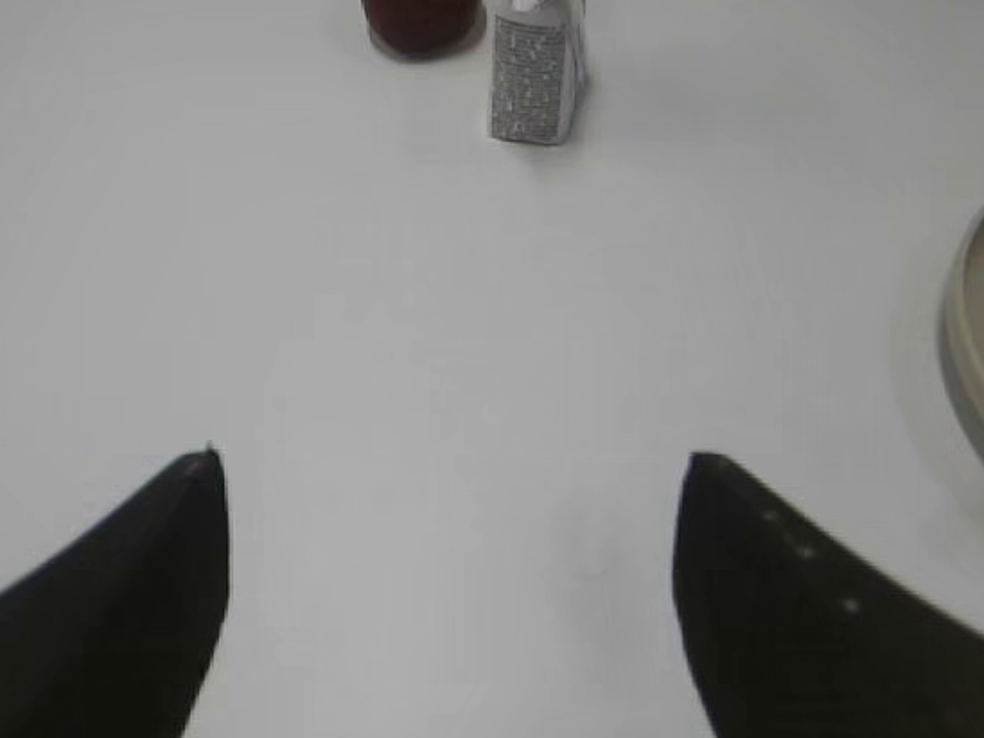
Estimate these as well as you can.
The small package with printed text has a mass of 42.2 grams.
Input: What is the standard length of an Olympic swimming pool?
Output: 50 metres
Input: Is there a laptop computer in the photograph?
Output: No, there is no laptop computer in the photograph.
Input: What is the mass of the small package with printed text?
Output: The mass of the package is 42.2 grams.
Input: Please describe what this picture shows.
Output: The picture shows a pale, mostly empty surface with a dark reddish object and a small printed package at the top, part of a round object at the right edge, and two dark gripper fingers in the lower corners.
Input: which direction should the robot hand go, and how much, to face the point at (x=539, y=20) straight on
Output: 4.3 centimeters right; 4.6 centimeters up
Input: By how much should the gripper move forward to bring its tips level with the point at (x=539, y=20)?
Output: approximately 30.9 centimeters
